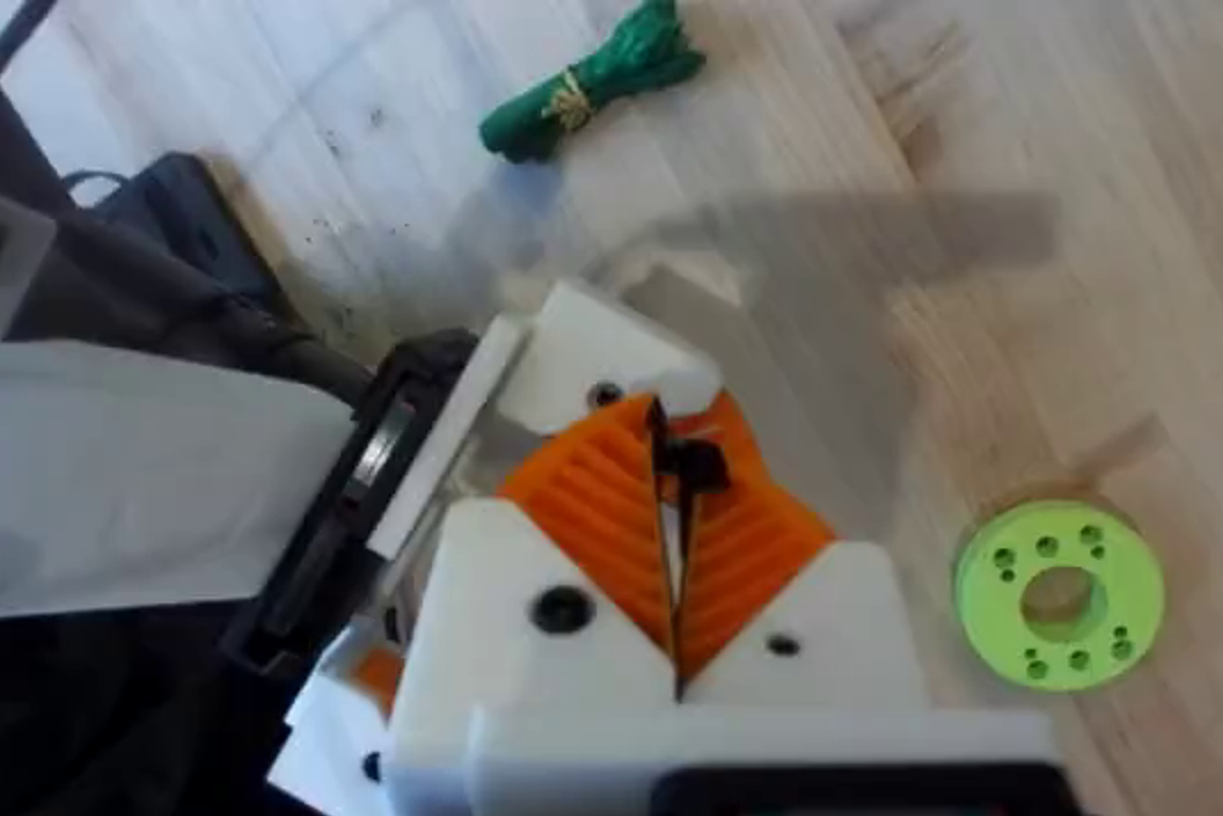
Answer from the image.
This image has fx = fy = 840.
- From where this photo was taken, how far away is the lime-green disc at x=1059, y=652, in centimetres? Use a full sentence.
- The z-distance from the camera to the lime-green disc at x=1059, y=652 is 38.2 cm.
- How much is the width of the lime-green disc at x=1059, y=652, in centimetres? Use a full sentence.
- The estimated width of the lime-green disc at x=1059, y=652 is 8.9 cm.
